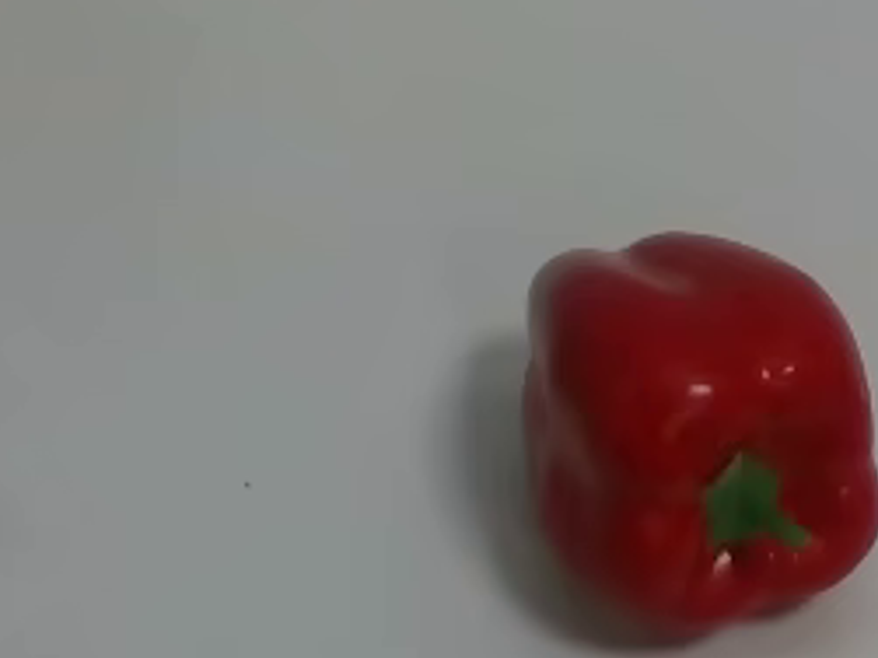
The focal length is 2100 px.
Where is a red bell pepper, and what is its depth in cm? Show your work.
Position in the image: (701, 470)
Edges: (661, 235), (734, 617)
Span in the image = √((734 − 661)² + (617 − 235)²) = 389 px
Actual span ≈ 8.8 cm
Distance = focal length × actual span / span in the image = 2100 × 8.8 / 389 = 47.5 cm
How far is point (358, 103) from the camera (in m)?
0.581
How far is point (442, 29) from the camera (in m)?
0.601
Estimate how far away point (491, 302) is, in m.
0.532
